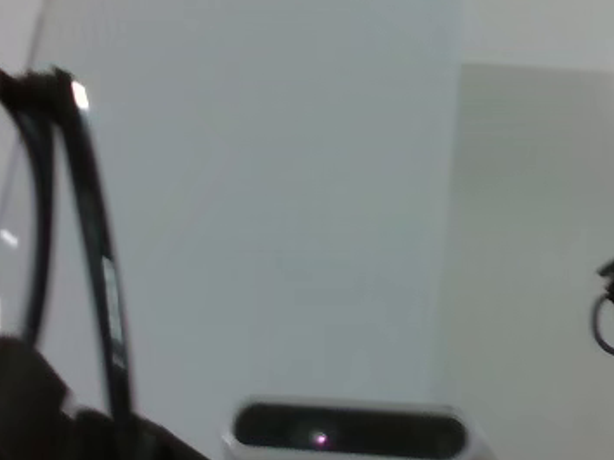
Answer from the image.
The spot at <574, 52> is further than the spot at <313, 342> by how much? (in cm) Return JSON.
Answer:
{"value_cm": 112}
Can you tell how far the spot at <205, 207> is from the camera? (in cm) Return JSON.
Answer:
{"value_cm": 89}
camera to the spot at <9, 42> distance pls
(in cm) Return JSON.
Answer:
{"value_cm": 92}
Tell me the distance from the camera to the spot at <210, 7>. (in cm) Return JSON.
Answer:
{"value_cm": 98}
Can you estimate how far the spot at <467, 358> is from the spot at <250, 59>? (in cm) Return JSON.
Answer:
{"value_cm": 89}
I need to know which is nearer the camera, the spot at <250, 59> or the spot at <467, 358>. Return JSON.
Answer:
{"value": "spot at <250, 59>"}
